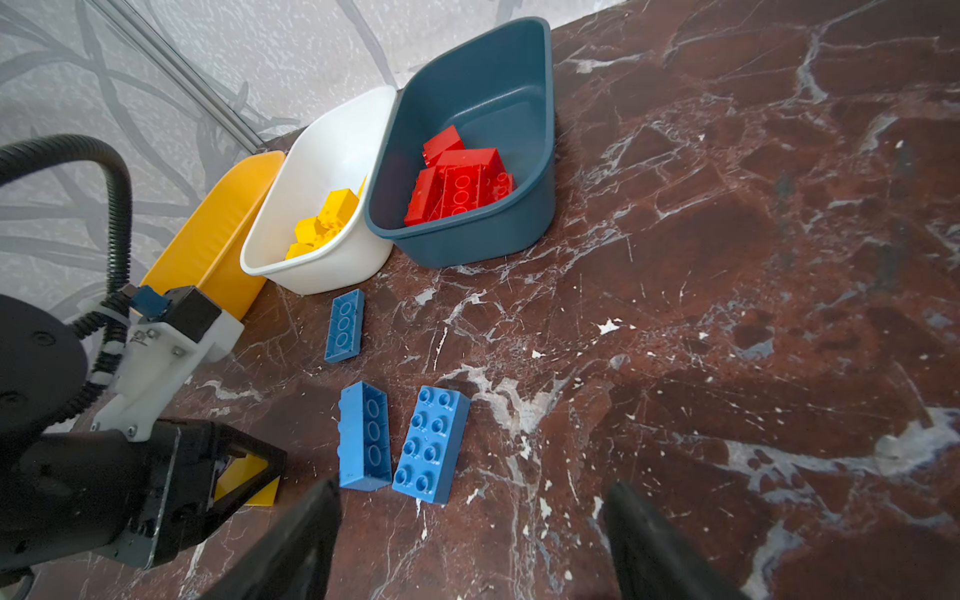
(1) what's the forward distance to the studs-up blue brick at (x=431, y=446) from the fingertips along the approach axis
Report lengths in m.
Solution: Roughly 0.089 meters.
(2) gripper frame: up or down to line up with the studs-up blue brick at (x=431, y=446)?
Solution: Down.
